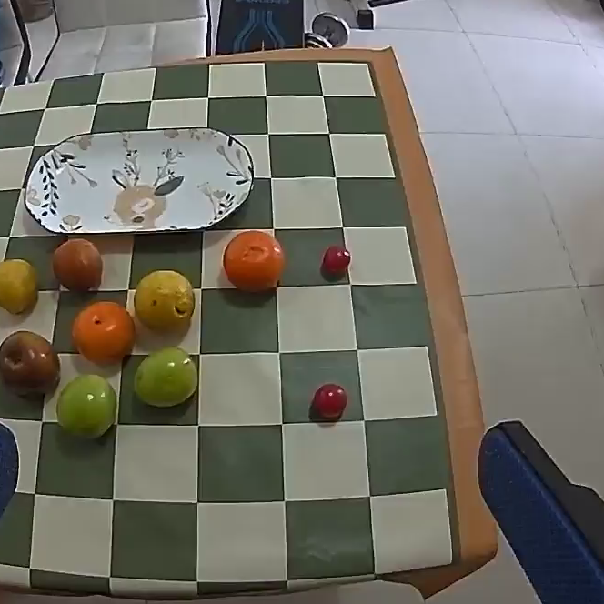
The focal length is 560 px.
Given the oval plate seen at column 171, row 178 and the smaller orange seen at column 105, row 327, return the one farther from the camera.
That would be the oval plate.

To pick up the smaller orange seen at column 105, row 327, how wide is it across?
Roughly 6.1 cm.

